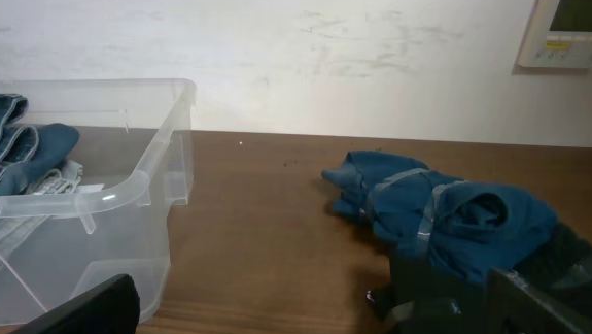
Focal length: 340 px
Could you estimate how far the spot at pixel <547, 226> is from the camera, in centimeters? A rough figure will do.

~30 centimeters

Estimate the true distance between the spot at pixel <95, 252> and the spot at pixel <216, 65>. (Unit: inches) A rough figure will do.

~17 inches

